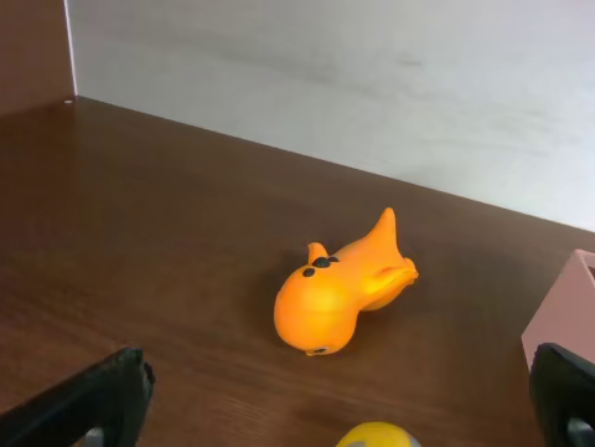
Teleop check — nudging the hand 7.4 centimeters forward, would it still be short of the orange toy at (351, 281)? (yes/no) yes
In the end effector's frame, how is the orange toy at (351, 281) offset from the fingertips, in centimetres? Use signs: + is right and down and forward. (0.6, 9.8, 18.0)
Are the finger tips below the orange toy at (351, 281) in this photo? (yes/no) yes
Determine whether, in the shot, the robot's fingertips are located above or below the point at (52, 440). above
